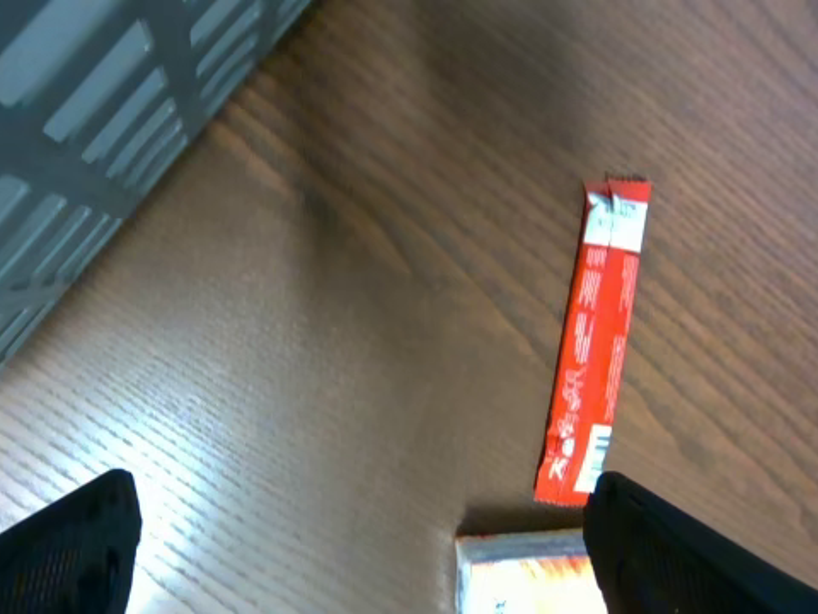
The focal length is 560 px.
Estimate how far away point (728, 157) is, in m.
0.278
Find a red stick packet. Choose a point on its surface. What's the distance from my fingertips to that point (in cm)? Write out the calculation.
Where the fingertips would meet: at (353, 503), depth: about 9.5 cm
Red stick packet: at (617, 196), depth: about 26.3 cm
Ahead = object depth - fingertip depth = 26.3 - 9.5 = 16.8 cm
Right of the fingertips: about 12.4 cm
Down from the fingertips: about -8.6 cm
Straight-line distance = sqrt(ahead^2 + right^2 + down^2) = sqrt(16.8^2 + 12.4^2 + (-8.6)^2) = 22.6 cm
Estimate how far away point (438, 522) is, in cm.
25.8
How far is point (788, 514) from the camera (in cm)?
28.3
